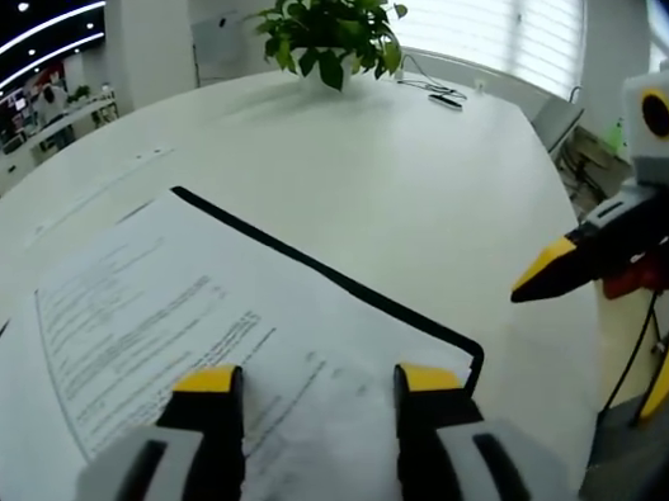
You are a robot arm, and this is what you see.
### Which one's nearer, the paper at column 317, row 383 or the point at column 127, row 189? Reply in plain English.
That would be the paper at column 317, row 383.

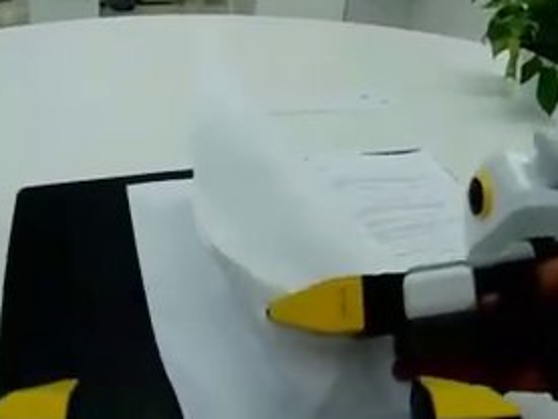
### Which one's nearer, the black cover at column 63, row 297 or the point at column 466, row 89? Reply in plain English.
That would be the black cover at column 63, row 297.

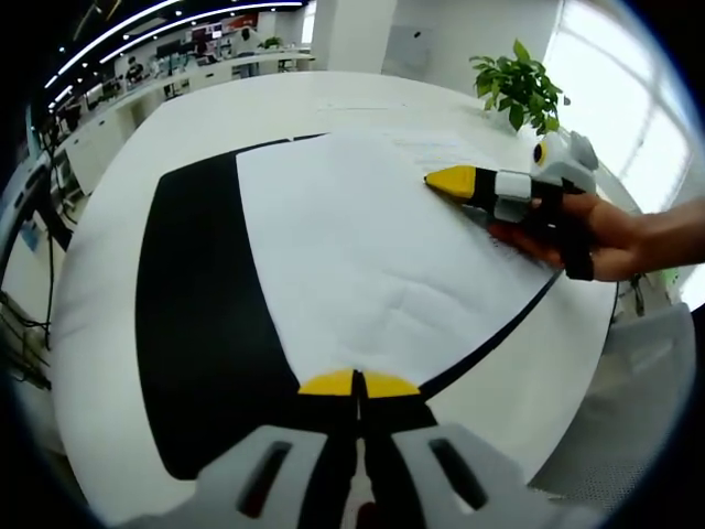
### Which one's nearer, the point at column 524, row 352 or the point at column 162, row 325? Reply in plain English.
That would be the point at column 162, row 325.

